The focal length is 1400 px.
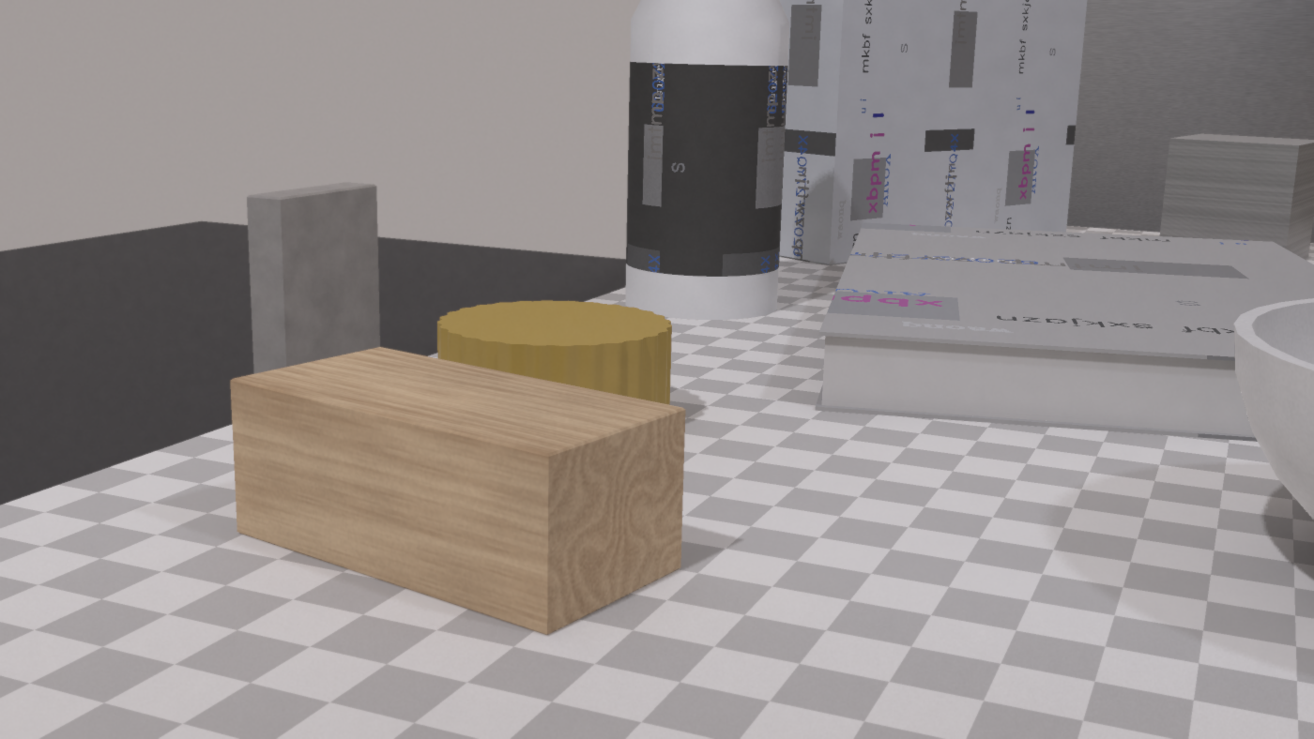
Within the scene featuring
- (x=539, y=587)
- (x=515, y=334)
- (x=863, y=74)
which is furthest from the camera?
(x=863, y=74)

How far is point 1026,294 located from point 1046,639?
212 millimetres

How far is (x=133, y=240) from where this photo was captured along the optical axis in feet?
18.783

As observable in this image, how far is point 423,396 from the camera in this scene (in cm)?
24.8

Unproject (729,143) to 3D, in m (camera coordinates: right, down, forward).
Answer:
(0.024, -0.075, 0.467)

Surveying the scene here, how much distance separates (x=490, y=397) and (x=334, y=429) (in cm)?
2.7

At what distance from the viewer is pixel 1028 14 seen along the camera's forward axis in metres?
0.665

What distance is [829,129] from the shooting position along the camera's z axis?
59.5 cm

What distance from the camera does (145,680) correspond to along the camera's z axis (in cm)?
20.3

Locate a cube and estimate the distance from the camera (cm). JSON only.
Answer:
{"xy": [1240, 189], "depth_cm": 62.9}

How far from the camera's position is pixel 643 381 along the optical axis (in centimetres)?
33.0

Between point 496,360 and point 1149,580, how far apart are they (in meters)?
0.148

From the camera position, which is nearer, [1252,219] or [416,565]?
[416,565]

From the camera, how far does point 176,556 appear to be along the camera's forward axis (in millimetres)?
252

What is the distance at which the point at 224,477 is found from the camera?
11.69 inches

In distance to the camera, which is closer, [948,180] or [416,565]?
[416,565]

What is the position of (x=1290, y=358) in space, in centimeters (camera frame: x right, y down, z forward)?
(10.4, -0.2, 23.1)

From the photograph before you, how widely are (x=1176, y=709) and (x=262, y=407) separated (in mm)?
160
